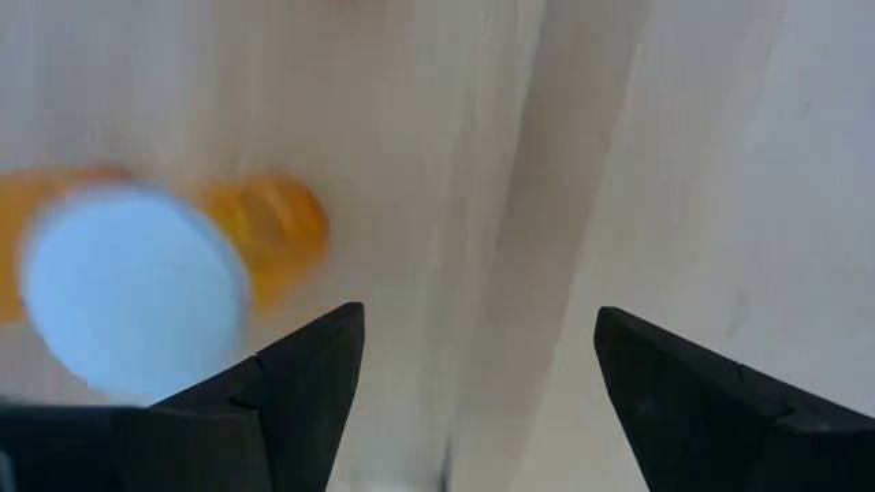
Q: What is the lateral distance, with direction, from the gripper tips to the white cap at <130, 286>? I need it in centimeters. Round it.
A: left by 7
